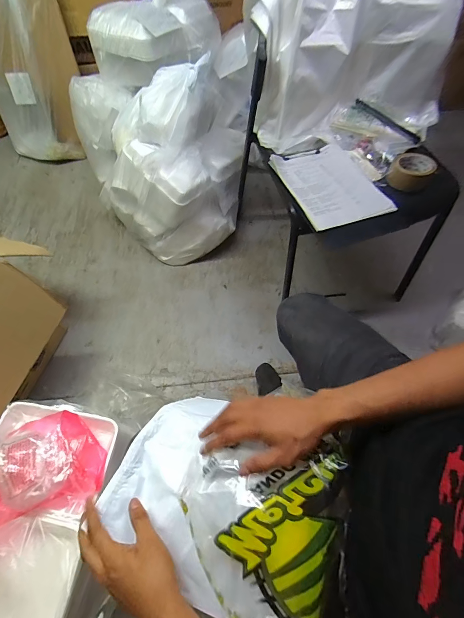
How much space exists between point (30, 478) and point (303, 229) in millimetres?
813

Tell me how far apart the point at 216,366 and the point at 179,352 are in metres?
0.135

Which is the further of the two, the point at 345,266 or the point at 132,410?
the point at 345,266

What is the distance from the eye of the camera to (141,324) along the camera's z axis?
1086 mm

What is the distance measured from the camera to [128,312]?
43.93 inches

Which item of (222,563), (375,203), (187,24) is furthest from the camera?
(187,24)

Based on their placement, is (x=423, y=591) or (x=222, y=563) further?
(x=222, y=563)

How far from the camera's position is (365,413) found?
377 millimetres

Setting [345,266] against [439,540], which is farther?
[345,266]

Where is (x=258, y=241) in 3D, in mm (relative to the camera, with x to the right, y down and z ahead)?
(108, -291, 1317)

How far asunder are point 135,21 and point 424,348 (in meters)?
1.495

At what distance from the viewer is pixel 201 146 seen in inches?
40.32

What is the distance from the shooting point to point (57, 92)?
1351 millimetres

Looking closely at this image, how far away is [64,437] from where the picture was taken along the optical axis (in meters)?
0.650

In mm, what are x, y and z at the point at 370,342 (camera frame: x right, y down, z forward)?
(244, 58, 572)

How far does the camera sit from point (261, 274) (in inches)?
49.70

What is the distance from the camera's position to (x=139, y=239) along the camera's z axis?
1.249 m

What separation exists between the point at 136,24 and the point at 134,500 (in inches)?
52.49

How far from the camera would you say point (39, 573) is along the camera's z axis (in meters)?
0.575

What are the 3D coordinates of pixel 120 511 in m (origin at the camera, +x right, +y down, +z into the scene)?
(-0.156, 0.278, 0.435)

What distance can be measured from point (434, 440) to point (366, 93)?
961 mm

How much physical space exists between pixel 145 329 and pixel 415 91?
1118 millimetres

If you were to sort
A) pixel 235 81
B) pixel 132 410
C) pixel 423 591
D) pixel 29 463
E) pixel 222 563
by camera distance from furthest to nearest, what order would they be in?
1. pixel 235 81
2. pixel 132 410
3. pixel 29 463
4. pixel 222 563
5. pixel 423 591
